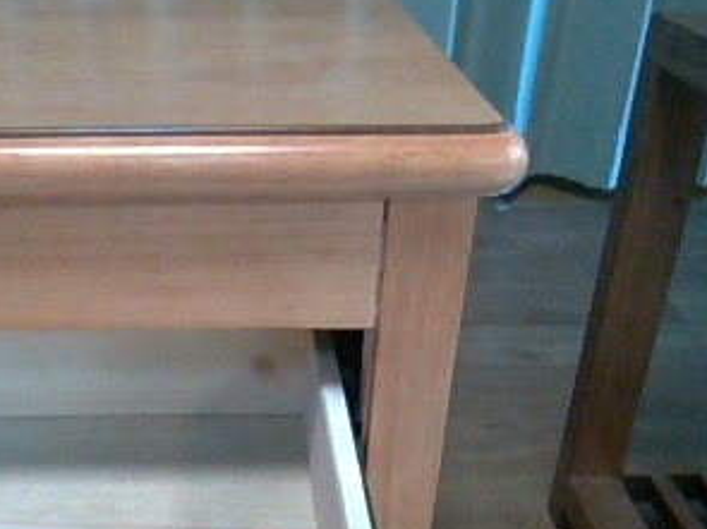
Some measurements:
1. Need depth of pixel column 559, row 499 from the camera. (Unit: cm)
91.9 cm
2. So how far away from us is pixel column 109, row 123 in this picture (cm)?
38.2 cm
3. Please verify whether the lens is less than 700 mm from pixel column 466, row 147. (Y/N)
Y
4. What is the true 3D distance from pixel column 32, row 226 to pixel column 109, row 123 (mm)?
53 mm
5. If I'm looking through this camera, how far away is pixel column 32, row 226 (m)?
0.385 m
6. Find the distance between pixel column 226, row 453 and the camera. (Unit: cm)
50.8 cm
